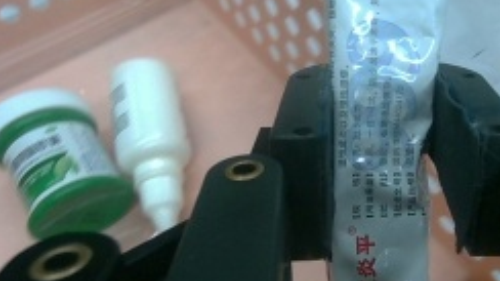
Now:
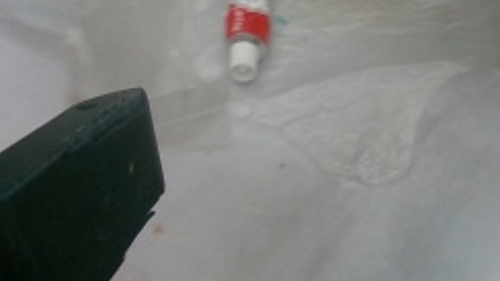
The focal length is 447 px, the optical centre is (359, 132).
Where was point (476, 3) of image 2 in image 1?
out of view
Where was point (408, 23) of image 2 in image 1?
out of view
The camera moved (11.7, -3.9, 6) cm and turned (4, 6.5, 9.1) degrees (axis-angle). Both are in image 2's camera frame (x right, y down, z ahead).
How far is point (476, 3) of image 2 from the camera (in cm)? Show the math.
In image 1: out of view, so can't triangulate
Estimated depth: about 28.9 cm
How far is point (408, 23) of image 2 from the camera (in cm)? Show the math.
In image 1: out of view, so can't triangulate
Estimated depth: about 27.3 cm
